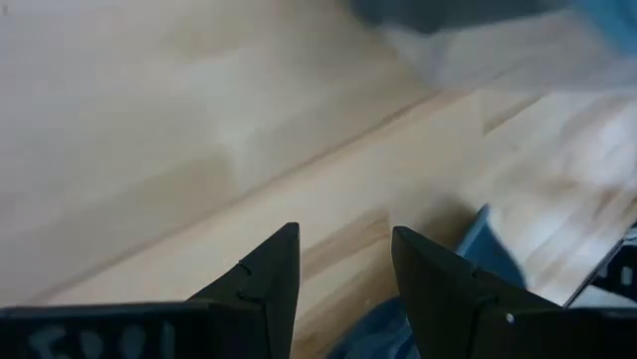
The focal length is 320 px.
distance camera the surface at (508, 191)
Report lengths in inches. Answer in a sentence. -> The z-distance from the camera to the surface at (508, 191) is 13.3 in.
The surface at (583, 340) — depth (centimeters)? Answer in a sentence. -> The camera sees the surface at (583, 340) at a depth of 3.9 cm.
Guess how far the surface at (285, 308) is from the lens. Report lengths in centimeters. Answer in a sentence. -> In camera coordinates, the surface at (285, 308) has a depth of 7.9 cm.
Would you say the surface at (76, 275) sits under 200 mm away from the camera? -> Yes.
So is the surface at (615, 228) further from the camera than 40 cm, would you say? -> Yes.
